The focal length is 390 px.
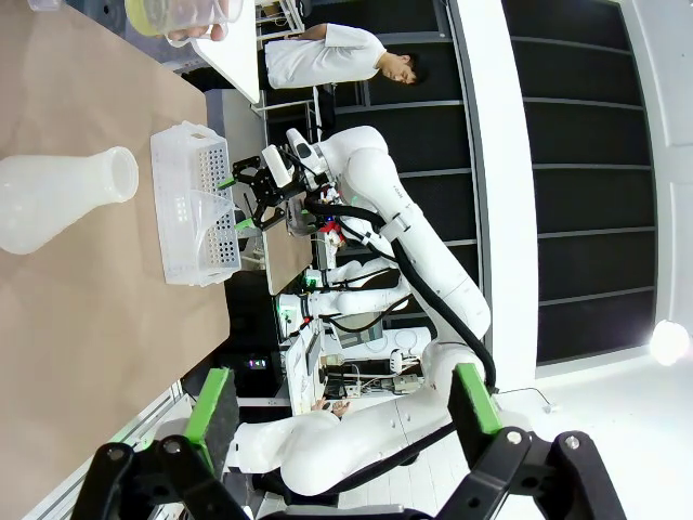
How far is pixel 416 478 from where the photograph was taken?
3.129 metres

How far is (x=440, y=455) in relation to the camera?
3.382 metres

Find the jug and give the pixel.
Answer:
(185,16)

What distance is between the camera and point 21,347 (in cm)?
30.0

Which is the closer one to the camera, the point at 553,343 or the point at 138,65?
the point at 138,65

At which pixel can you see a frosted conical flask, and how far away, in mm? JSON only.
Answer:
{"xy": [64, 195], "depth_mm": 222}

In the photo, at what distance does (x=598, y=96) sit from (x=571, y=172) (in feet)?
3.842

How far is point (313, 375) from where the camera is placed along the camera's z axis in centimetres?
231.6

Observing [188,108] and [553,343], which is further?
[553,343]

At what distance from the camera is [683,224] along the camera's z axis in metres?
3.456

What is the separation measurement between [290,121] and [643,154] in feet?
15.637

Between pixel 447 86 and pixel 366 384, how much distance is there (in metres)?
3.896

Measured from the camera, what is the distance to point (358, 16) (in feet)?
15.637

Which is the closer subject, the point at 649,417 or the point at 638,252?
the point at 649,417

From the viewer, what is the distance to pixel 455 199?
15.448 ft

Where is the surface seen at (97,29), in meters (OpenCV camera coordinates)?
(-0.365, -0.349, 0.418)

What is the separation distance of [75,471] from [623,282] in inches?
223.75

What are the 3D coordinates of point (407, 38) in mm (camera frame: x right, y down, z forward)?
(848, -3111, 4673)

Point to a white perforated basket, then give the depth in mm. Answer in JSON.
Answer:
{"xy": [179, 232], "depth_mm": 617}

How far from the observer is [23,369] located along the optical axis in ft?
0.976
